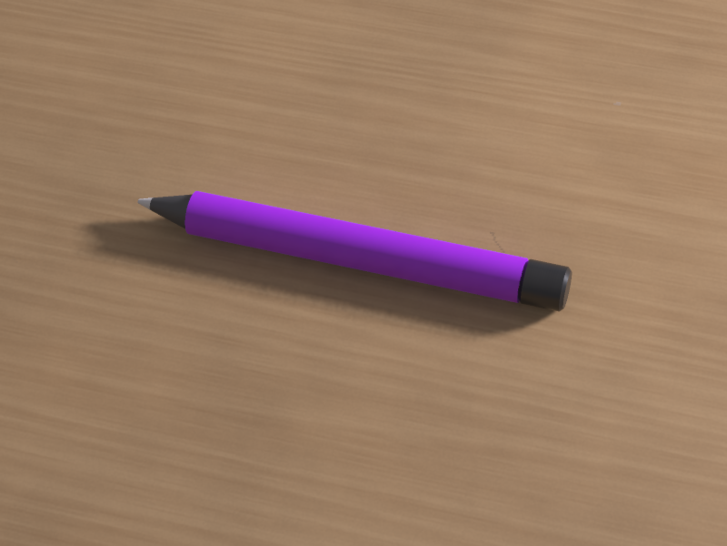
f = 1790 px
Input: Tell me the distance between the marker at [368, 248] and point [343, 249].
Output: roughly 0.7 cm
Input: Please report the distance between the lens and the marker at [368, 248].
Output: roughly 49.3 cm
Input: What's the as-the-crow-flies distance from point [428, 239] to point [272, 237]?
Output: roughly 4.4 cm
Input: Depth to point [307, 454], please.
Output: roughly 46.9 cm
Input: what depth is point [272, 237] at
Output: roughly 49.9 cm
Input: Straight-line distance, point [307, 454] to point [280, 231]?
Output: roughly 6.6 cm
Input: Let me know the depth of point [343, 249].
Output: roughly 49.4 cm
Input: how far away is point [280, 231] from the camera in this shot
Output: roughly 49.8 cm
